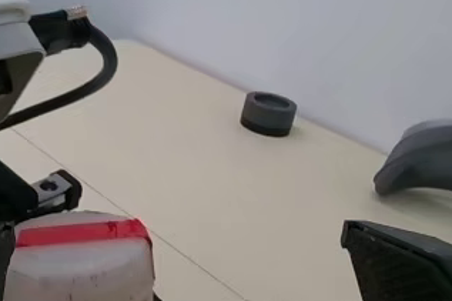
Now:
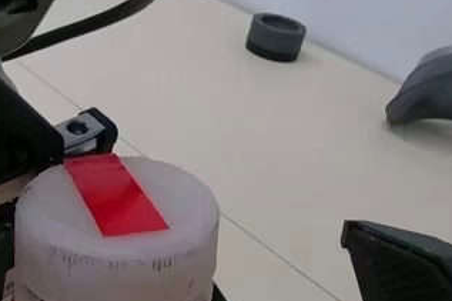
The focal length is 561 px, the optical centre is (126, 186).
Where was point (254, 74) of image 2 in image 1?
[246, 148]
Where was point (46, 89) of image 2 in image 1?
[46, 162]
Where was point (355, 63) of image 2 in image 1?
[345, 137]
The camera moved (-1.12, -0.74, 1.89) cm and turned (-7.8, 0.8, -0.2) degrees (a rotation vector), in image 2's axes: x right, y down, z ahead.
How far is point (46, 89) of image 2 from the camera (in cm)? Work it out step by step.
In image 1: (46, 162)
Lens distortion: small
Corrected for the turn = (46, 162) rotated by (7.8, -0.8, 0.2) degrees = (37, 84)
Parallax in x = 37 - 46 = -9 px, too small to triangulate
Estimated depth ≈ 48.3 cm
